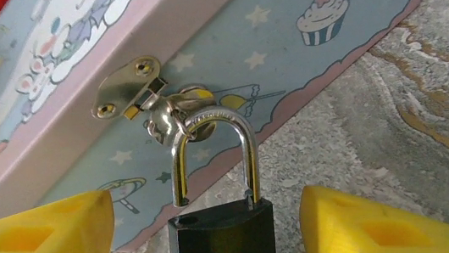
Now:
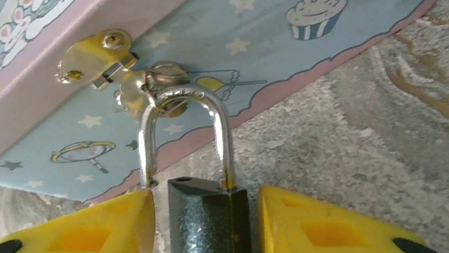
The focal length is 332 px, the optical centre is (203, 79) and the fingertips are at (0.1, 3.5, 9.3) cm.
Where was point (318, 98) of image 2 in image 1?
[331, 135]
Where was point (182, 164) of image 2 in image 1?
[198, 201]
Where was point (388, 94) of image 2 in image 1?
[400, 133]
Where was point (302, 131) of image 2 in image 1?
[316, 169]
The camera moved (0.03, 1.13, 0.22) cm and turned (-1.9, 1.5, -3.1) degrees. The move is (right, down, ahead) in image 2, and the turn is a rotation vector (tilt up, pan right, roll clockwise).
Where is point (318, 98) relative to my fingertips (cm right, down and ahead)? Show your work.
Match in image 1: (331, 135)
Lens distortion: small
Corrected for the turn = (331, 135) rotated by (1.9, -1.5, 3.1) degrees = (318, 130)
Disparity in y = 130 − 98 = 32 px
Pixels from centre = 130 − 79 = 51 px
Depth = (focal length × move down − pixels from centre × move ahead) ÷ disparity = (332 × 1.13 − 51 × 0.22) ÷ 32 = (375.16 − 11.22) ÷ 32 = 363.94 ÷ 32 = 11.4 cm
Right of the camera = (x − centre x) × depth ÷ focal length = (318 − 203) × 11.4 ÷ 332 = 3.9 cm
Down from the camera = (y − centre y) × depth ÷ focal length = (98 − 79) × 11.4 ÷ 332 = 0.7 cm
Offset = (right, down, depth) − fingertips = (3.9, 0.7, 11.4) − (0.1, 3.5, 9.3) = (3.8, -2.8, 2.1) cm
Between the fingers? no
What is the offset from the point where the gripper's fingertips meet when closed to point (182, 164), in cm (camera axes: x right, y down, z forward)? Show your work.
Match in image 1: (198, 201)
Lens distortion: small
Corrected for the turn = (198, 201) rotated by (1.9, -1.5, 3.1) degrees = (183, 188)
Disparity in y = 188 − 164 = 24 px
Pixels from centre = 188 − 79 = 109 px
Depth = (focal length × move down − pixels from centre × move ahead) ÷ disparity = (332 × 1.13 − 109 × 0.22) ÷ 24 = (375.16 − 23.98) ÷ 24 = 351.18 ÷ 24 = 14.6 cm
Right of the camera = (x − centre x) × depth ÷ focal length = (182 − 203) × 14.6 ÷ 332 = -0.9 cm
Down from the camera = (y − centre y) × depth ÷ focal length = (164 − 79) × 14.6 ÷ 332 = 3.7 cm
Offset = (right, down, depth) − fingertips = (-0.9, 3.7, 14.6) − (0.1, 3.5, 9.3) = (-1.0, 0.2, 5.3) cm
Between the fingers? no
